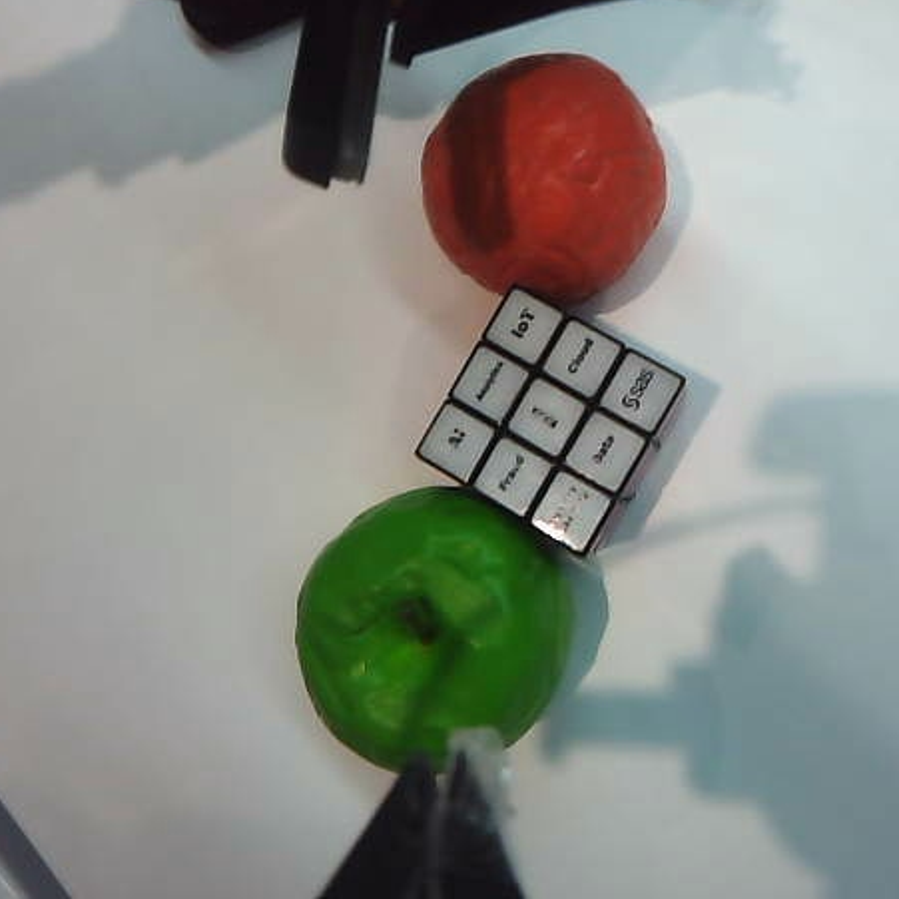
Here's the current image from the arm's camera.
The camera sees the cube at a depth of 25.2 centimeters.
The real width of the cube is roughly 5.8 centimeters.
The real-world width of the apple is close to 7.7 centimeters.
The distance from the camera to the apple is 24.2 centimeters.
